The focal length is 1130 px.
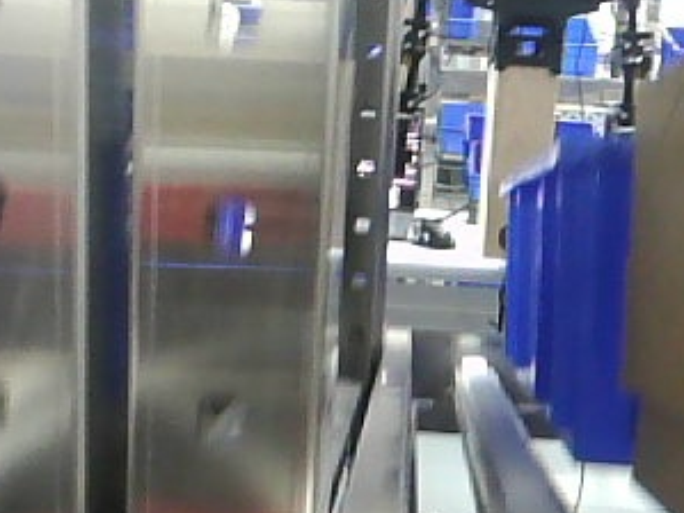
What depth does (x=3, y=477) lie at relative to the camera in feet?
0.891

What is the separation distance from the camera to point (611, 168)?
61.9 cm

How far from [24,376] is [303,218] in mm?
76

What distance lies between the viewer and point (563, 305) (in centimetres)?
63.6

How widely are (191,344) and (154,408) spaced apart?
1.8cm

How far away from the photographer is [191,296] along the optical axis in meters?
0.268

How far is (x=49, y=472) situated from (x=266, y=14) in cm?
12.0

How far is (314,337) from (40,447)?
70 mm

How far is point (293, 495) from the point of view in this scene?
274mm

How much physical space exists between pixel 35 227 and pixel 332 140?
0.071 metres

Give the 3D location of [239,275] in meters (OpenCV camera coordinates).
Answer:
(-0.024, 0.005, 0.267)

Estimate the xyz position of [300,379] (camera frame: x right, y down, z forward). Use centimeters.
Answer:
(-1.0, 2.9, 26.9)

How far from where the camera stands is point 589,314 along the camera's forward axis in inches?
24.38

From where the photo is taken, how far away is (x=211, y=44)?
25.9cm

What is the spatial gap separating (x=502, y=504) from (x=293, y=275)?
0.705 ft

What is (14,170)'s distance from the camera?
0.260 meters

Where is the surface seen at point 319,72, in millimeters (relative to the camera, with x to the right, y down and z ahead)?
(-5, -42, 260)

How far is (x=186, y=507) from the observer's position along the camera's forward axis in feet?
0.901
